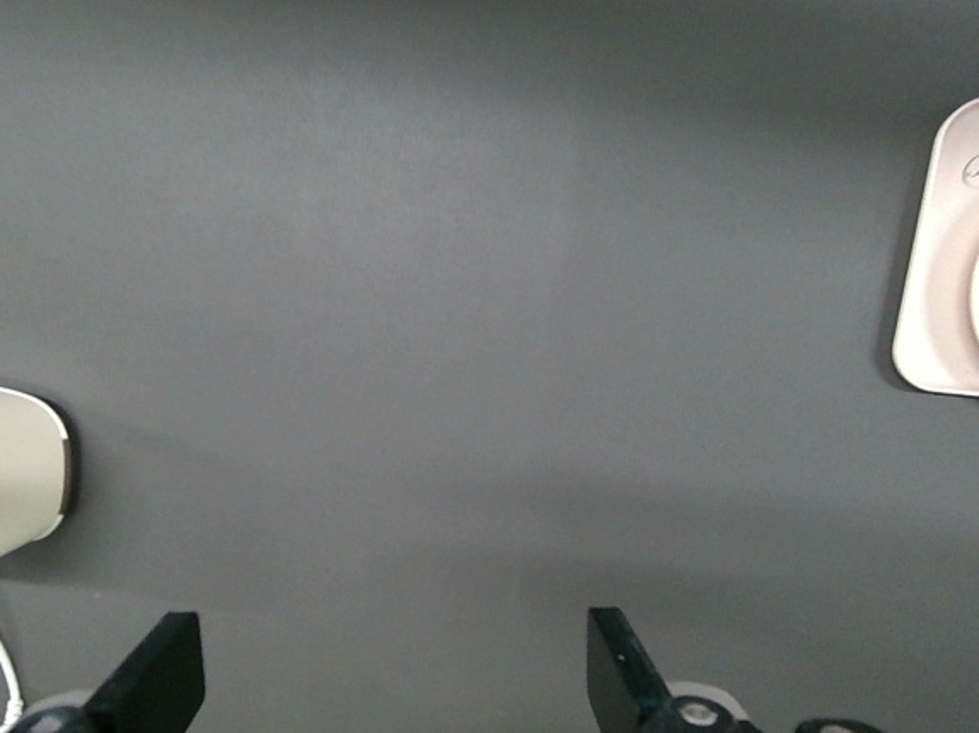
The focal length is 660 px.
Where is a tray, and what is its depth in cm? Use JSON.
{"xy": [928, 294], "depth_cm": 51.1}
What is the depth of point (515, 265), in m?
0.537
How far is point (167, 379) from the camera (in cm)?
57.3
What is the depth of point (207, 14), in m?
0.526
